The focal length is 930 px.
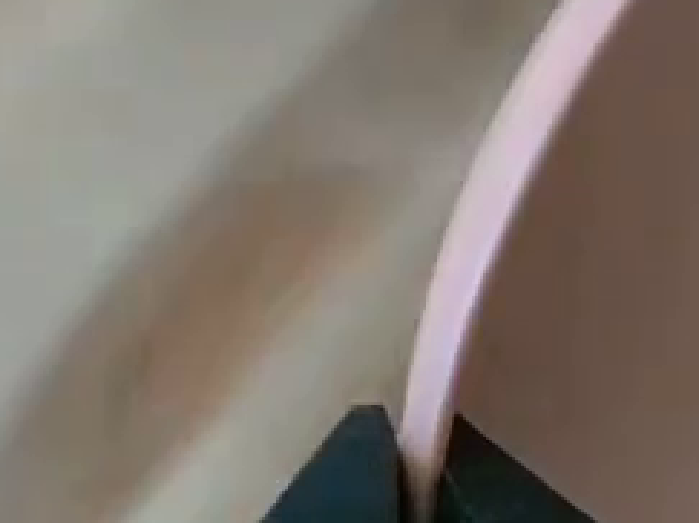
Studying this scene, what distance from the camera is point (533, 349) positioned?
0.109m

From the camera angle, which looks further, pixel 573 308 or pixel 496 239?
pixel 573 308

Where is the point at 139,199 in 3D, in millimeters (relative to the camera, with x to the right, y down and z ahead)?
(-51, -15, 227)

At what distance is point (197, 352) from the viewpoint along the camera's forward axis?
22.8 cm

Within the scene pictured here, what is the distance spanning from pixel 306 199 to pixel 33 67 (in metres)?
0.074

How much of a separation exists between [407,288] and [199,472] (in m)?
0.071

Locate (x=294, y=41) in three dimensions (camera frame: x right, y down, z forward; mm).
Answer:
(-14, -57, 242)

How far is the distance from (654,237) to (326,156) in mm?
139

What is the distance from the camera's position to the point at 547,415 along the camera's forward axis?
0.370 feet

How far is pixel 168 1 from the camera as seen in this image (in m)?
0.233

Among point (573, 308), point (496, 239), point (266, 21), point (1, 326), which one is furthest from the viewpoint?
point (266, 21)

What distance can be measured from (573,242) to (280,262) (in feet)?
0.447

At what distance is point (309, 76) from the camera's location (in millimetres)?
243

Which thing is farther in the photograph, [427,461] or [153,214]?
[153,214]

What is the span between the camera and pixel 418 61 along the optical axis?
25.3cm

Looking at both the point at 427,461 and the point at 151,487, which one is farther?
the point at 151,487

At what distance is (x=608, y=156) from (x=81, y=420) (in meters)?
0.154

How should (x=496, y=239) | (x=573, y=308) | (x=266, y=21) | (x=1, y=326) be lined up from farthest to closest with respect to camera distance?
(x=266, y=21) → (x=1, y=326) → (x=573, y=308) → (x=496, y=239)

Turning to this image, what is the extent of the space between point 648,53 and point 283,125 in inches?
5.75

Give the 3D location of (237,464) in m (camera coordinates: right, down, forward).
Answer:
(-0.028, 0.050, 0.229)

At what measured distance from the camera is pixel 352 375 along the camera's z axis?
0.240 metres

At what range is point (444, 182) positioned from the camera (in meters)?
0.252

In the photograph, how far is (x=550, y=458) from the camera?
115mm
